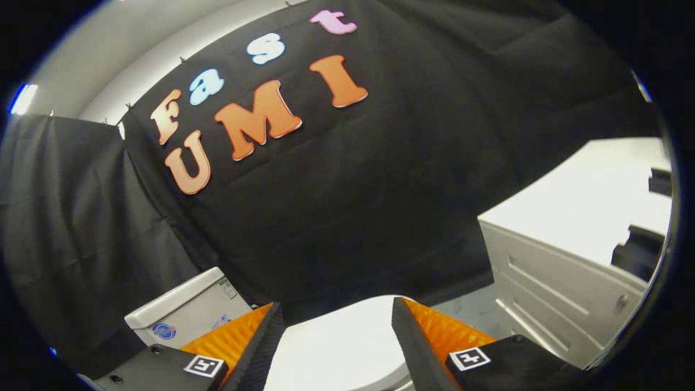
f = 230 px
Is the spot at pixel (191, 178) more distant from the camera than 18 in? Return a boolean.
True
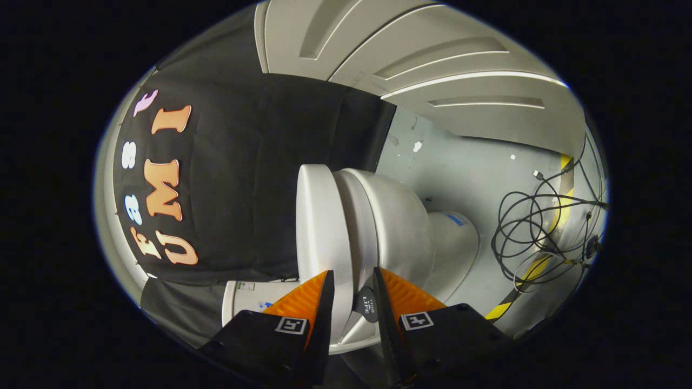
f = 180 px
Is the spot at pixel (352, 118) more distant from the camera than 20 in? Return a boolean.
True
